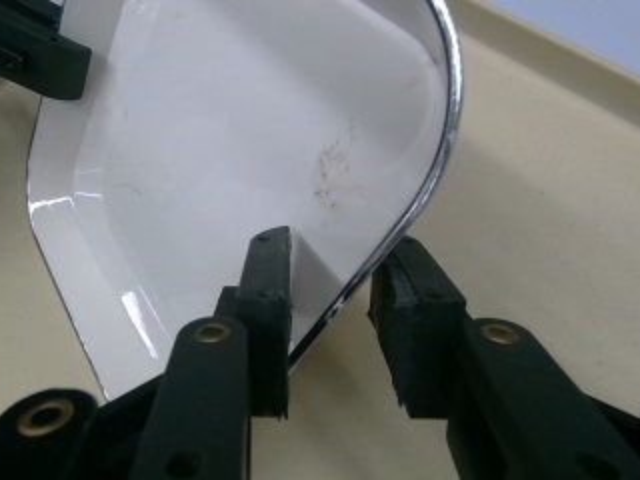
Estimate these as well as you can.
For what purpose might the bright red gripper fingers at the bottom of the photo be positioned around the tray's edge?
The gripper fingers at the bottom of the photo are black rather than bright red, and they appear positioned to grasp or hold the tray by its edge.
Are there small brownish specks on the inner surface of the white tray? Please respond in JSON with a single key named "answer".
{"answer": "yes"}
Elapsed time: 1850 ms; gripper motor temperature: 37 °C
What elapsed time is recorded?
The recorded elapsed time is 1850 ms.
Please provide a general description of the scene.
A shallow white tray with a dark, shiny rim is tilted above a beige surface. Black gripper fingers are positioned on either side of its edge in the foreground, and another dark gripper-like part is visible at the upper left. Some small brownish marks can be seen on the inside of the tray.
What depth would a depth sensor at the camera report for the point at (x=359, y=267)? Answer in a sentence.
The distance from the camera to the point at (x=359, y=267) is 9.1 cm.
